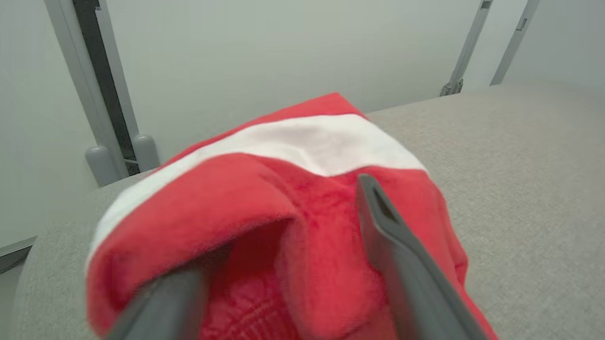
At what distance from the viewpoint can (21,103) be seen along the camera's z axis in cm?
42.6

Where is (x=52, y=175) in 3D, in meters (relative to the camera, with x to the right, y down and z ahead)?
(-0.457, 0.011, 0.511)

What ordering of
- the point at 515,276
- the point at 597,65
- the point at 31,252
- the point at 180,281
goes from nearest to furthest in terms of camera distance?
the point at 180,281 → the point at 515,276 → the point at 31,252 → the point at 597,65

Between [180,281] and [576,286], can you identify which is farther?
[576,286]

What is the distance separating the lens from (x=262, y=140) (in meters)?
0.12

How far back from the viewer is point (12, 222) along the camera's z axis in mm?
512

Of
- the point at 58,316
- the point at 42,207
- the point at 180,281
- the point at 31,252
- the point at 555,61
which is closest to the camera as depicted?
the point at 180,281

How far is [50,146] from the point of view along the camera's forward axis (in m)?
0.48

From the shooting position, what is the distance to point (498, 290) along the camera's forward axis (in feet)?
0.69

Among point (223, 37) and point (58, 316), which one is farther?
point (223, 37)

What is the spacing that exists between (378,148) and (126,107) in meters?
0.55

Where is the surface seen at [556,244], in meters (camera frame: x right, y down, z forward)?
(0.225, 0.066, 0.248)

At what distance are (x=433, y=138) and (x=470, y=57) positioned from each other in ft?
2.68

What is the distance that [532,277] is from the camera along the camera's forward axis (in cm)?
22.2

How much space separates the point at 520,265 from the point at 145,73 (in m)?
0.59

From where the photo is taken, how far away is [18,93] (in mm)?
417

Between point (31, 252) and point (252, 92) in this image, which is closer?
point (31, 252)

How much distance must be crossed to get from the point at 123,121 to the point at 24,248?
33.3cm

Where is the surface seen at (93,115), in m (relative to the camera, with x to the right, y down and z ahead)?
(-0.371, -0.098, 0.499)

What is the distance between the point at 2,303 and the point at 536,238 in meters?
0.85

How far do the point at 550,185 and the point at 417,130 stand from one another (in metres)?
0.17

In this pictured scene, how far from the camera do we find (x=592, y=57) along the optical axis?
0.68m

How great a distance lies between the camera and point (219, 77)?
0.59m
